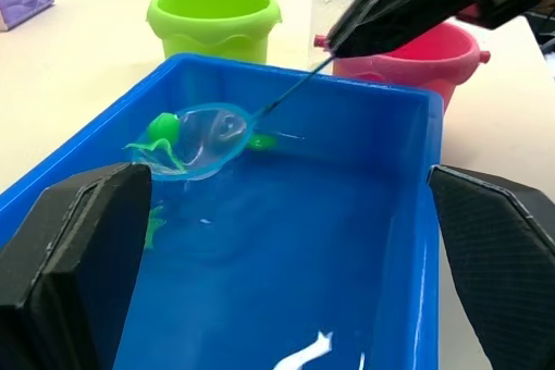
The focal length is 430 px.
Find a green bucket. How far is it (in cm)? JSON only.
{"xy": [216, 26], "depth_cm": 35.7}
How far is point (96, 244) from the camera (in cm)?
6.5
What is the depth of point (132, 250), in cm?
8.3
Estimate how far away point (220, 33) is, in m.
0.359
